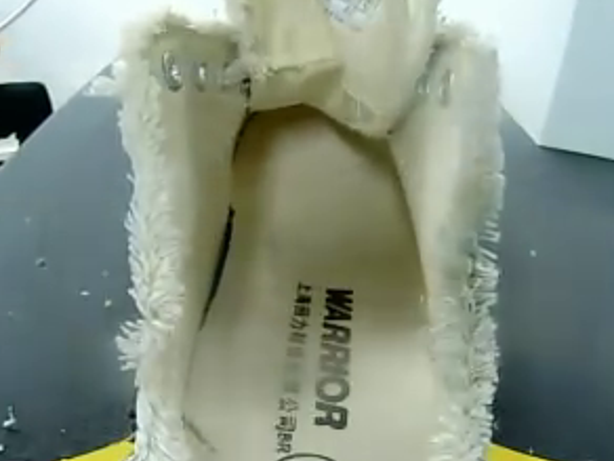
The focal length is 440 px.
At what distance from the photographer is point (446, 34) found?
10.0 centimetres

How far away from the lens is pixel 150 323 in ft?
0.271

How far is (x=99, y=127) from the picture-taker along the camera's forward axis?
0.949 feet

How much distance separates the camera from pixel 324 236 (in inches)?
5.23

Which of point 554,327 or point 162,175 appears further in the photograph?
point 554,327

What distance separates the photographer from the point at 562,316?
6.43 inches

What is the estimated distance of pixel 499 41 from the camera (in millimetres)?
356

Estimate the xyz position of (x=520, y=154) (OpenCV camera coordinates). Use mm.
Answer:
(149, -57, 285)

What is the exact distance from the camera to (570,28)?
9.75 inches

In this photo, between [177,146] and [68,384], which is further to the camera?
[68,384]

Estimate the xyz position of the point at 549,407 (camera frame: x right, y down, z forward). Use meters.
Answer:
(0.085, 0.059, 0.129)

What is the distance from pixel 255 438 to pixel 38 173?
0.228 m

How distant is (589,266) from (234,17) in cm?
19.5

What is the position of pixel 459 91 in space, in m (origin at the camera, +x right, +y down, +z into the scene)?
(0.034, -0.032, 0.093)

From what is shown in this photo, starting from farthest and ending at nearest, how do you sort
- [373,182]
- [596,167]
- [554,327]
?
[596,167] → [554,327] → [373,182]

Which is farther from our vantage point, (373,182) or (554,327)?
(554,327)

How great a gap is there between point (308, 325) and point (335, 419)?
0.028 meters

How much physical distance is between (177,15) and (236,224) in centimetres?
6.4

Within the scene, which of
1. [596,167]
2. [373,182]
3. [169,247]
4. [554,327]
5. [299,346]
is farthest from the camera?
[596,167]

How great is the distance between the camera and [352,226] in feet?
0.437

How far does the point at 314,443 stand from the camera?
9.5 cm

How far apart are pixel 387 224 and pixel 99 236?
13.3 cm

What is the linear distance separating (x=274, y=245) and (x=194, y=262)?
3.4 centimetres
